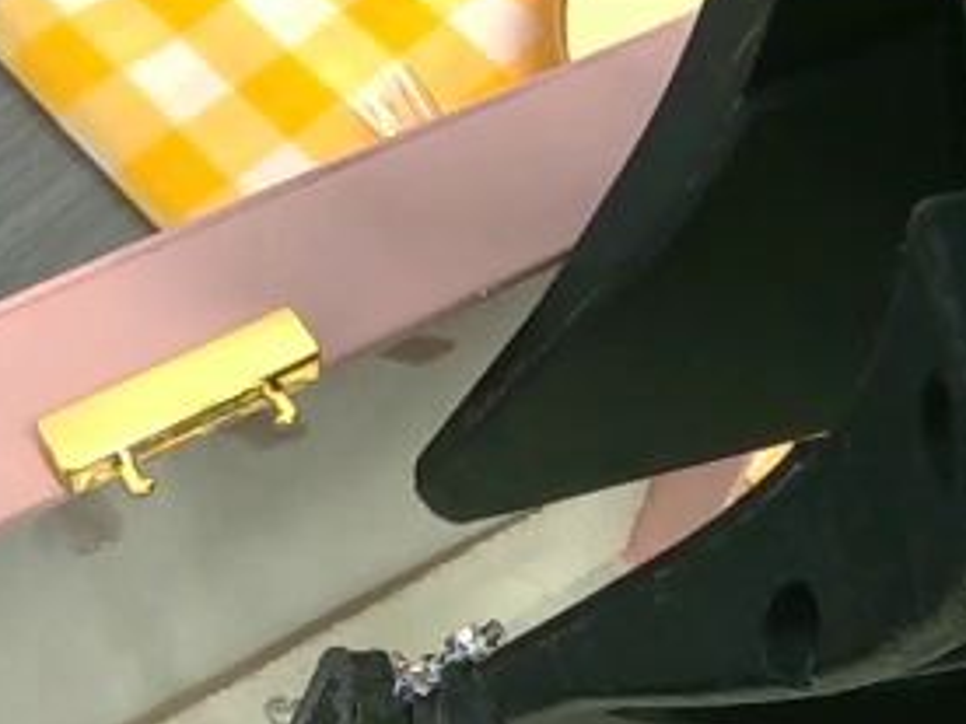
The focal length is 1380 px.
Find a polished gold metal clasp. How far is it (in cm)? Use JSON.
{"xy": [99, 438], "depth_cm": 14.7}
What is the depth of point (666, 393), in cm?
17.1
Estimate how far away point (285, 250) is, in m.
0.17
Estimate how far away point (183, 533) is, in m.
0.20
